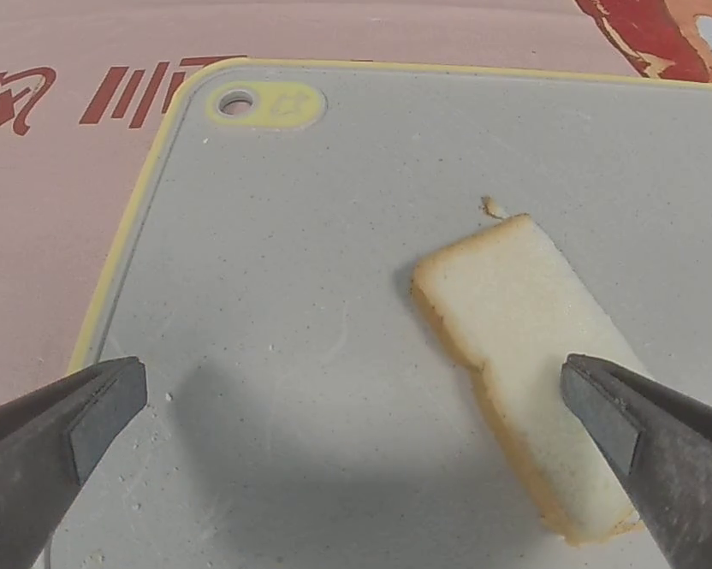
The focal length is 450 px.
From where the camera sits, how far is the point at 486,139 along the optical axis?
0.15m

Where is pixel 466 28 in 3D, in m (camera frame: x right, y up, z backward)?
(0.054, 0.117, -0.184)

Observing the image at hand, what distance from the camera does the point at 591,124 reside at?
152 mm

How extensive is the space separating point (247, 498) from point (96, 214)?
0.10m

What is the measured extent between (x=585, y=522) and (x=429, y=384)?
48 mm

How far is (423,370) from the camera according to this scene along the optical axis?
0.379 ft

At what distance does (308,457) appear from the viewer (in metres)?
0.11

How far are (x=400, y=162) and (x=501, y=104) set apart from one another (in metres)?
0.05

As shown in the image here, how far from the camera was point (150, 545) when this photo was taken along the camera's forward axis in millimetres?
97

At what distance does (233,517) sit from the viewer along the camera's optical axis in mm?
101

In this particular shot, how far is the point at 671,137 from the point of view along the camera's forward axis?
0.489ft

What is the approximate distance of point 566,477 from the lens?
9.3 cm

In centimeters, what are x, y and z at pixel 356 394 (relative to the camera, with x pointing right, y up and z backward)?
(0.0, -2.7, -11.3)

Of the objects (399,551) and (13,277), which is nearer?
(399,551)

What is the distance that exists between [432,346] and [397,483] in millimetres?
34

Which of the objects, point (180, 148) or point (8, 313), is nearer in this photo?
point (8, 313)

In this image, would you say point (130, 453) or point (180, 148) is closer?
point (130, 453)
